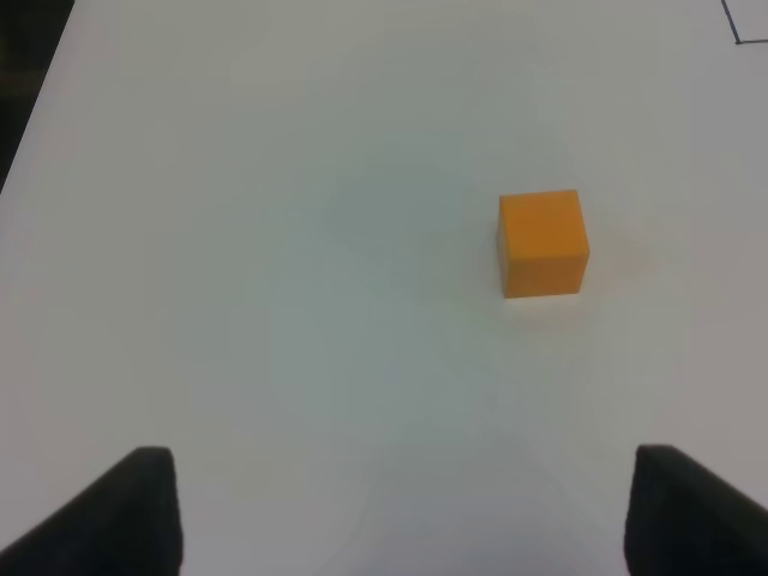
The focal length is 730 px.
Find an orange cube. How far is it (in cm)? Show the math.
Position in the image: (545, 243)
Opposite edges: (539, 192), (547, 296)
Size in pixels = √((547 - 539)² + (296 - 192)²) = 104 px
Physical size ≈ 5.5 cm
Depth = focal length · physical size / size in pixels = 730 · 5.5 / 104 = 38.6 cm
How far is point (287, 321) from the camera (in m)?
0.40
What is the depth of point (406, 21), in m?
0.51
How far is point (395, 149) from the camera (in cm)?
45.6
